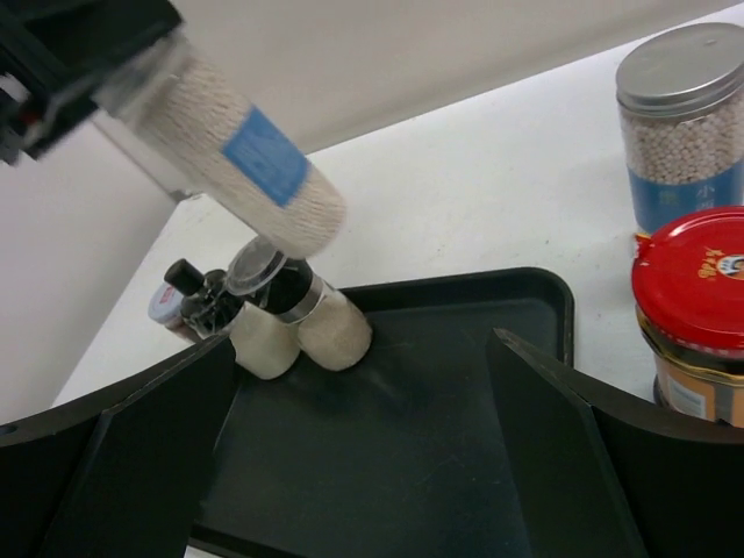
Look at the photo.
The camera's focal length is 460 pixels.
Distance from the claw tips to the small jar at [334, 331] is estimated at twenty-four centimetres.
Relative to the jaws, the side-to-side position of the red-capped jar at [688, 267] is thirteen centimetres right.
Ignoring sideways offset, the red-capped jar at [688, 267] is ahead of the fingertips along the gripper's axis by four centimetres.
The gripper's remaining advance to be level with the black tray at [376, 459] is four centimetres.
